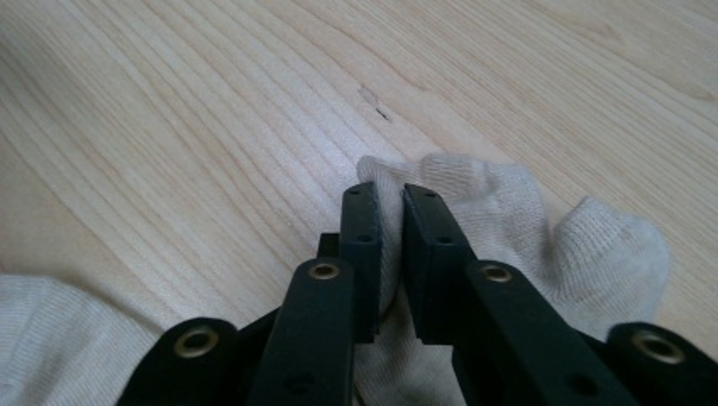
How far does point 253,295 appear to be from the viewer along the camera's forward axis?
104mm

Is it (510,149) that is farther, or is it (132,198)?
(510,149)

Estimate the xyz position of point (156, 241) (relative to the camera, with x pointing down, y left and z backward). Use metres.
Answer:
(0.011, 0.059, -0.107)

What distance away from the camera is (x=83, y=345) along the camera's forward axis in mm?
94

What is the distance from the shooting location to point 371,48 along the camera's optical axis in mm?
147

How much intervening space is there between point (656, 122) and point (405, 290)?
135 millimetres

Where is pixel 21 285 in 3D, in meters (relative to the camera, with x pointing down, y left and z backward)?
(0.022, 0.091, -0.099)

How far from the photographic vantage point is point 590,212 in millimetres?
87

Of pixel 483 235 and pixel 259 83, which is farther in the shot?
pixel 259 83

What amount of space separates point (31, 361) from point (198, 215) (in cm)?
5.3

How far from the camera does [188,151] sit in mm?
120

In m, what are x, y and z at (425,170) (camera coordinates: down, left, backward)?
(-0.010, -0.020, -0.108)

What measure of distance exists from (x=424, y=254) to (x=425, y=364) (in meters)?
0.03

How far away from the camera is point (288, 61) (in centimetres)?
14.0

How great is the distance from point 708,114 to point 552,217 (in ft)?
0.31

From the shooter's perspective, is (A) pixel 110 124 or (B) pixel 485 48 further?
(B) pixel 485 48

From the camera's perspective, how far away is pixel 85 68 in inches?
5.08

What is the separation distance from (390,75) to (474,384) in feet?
0.37

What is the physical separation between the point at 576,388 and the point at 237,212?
96 mm

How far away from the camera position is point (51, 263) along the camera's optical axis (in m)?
0.10

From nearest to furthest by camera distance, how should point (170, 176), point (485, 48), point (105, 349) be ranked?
point (105, 349) < point (170, 176) < point (485, 48)

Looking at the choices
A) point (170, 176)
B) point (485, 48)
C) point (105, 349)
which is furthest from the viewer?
point (485, 48)

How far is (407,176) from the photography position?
111mm
